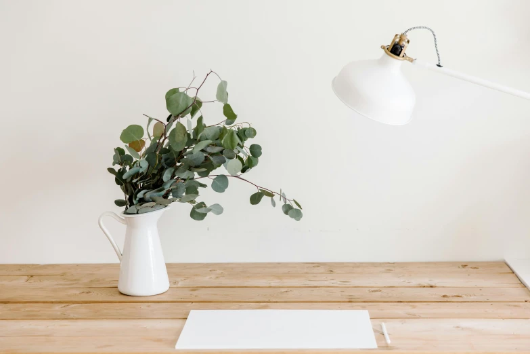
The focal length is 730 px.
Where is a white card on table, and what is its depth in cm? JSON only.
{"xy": [277, 329], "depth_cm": 176.2}
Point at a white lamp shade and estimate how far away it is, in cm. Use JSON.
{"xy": [376, 90], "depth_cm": 159.7}
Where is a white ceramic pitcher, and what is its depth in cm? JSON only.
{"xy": [139, 254], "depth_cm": 196.8}
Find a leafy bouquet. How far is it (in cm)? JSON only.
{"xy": [187, 157], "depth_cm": 188.9}
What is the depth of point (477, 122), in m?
2.190
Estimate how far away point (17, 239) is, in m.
2.298
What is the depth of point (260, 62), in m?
2.192
